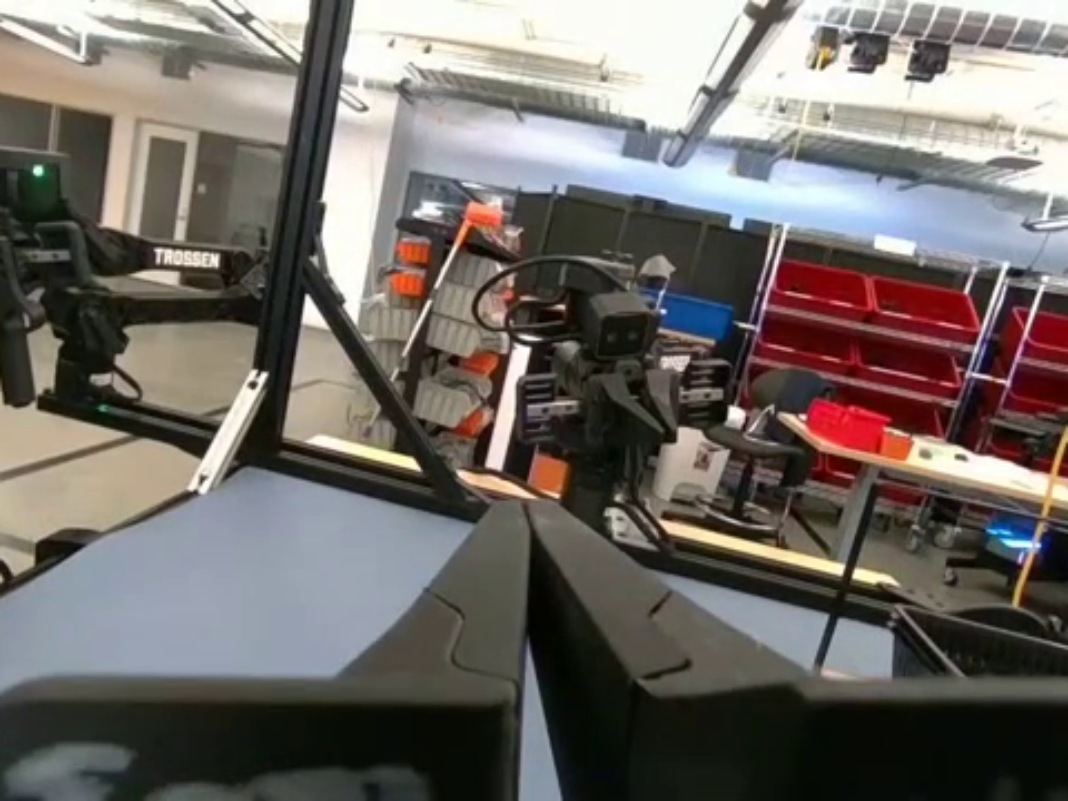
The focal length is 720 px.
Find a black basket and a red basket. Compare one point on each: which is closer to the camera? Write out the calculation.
Black basket: pixel (997, 657), depth ~ 42.1 cm
Red basket: pixel (928, 310), depth ~ 359.4 cm
Comparison: 42.1 < 359.4
Answer: black basket
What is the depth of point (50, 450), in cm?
281.6
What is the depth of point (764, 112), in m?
4.141
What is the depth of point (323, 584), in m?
0.559
